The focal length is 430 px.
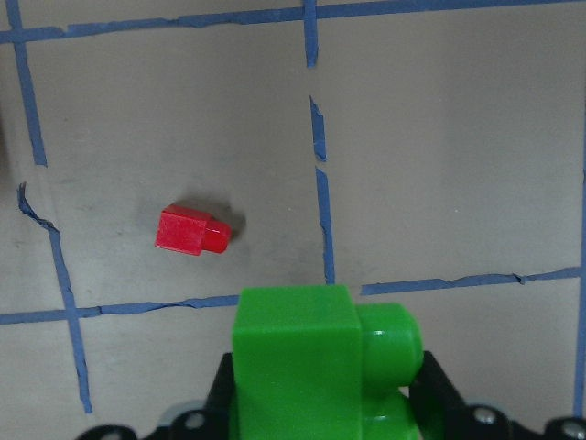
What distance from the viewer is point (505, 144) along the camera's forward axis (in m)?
0.371

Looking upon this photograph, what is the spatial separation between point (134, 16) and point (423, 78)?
0.242 m

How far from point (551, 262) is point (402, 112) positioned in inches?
7.81

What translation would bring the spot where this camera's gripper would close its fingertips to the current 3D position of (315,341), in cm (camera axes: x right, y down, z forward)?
(-0.6, -2.1, -3.3)

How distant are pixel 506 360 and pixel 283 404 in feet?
1.170

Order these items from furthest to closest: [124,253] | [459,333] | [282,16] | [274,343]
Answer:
[459,333]
[124,253]
[282,16]
[274,343]

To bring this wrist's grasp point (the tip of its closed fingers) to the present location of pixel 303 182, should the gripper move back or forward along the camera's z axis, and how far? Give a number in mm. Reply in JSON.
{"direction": "forward", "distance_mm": 212}

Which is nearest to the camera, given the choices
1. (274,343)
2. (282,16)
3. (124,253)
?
(274,343)

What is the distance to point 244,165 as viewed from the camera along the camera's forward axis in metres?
0.367

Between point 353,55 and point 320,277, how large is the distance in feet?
0.635

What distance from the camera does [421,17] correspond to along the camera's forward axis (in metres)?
0.348

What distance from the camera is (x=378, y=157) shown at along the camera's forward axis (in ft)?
1.212

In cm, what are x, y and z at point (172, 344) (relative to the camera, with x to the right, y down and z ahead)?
(-11.4, 11.6, 39.8)

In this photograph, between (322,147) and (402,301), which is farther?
(402,301)

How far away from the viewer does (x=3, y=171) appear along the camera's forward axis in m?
0.363

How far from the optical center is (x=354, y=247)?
0.385 m

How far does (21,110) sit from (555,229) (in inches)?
18.78

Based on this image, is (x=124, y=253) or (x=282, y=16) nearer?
(x=282, y=16)

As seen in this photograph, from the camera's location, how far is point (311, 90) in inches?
14.05

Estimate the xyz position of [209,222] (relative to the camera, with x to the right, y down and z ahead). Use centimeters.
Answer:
(-7.1, 0.2, 35.2)

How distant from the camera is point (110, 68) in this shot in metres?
0.349

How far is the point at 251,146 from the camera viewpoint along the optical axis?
0.364 metres

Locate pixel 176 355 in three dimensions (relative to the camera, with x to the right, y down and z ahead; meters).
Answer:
(-0.111, 0.127, 0.400)

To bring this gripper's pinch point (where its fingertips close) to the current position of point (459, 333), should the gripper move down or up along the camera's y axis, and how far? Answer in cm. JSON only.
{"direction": "down", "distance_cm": 5.0}

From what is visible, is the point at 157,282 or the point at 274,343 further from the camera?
the point at 157,282

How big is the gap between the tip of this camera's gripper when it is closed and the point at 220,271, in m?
0.239

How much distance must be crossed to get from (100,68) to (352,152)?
8.66 inches
